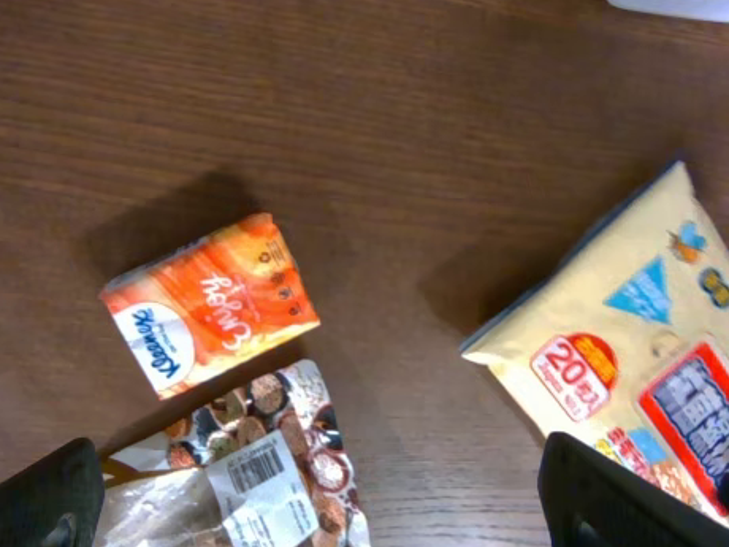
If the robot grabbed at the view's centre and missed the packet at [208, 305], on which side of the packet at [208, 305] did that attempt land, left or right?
Right
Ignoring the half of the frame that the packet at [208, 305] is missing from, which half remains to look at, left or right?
Left
